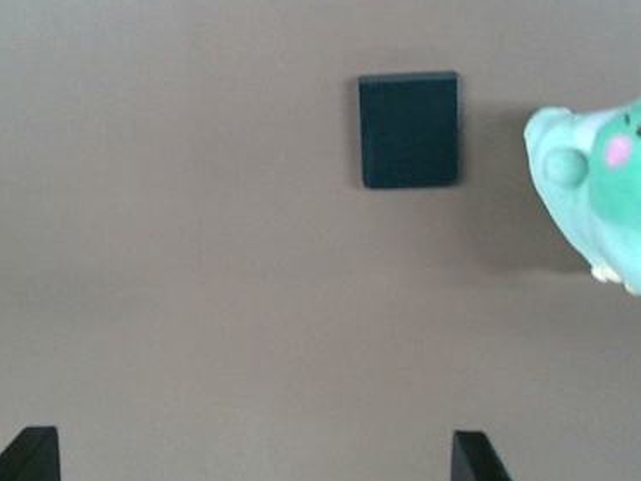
Tell me how far into the scene point (497, 380) sits, measured from the camera. Tell me briefly. The depth is 0.554 m.
Straight-line distance, point (497, 380) to point (497, 373)? Tell me briefly. They're about 0.006 m apart.
Report the depth value at point (507, 49). Tell me briefly. 0.475 m from the camera.
Give the depth of point (261, 350) relative to the camera. Tell me briefly. About 0.559 m from the camera.
Please verify whether the lens is less than 0.3 m from point (242, 230). (yes/no) No
Tell me how far into the scene point (497, 373) sits, measured from the camera. Tell me briefly. Around 0.552 m.
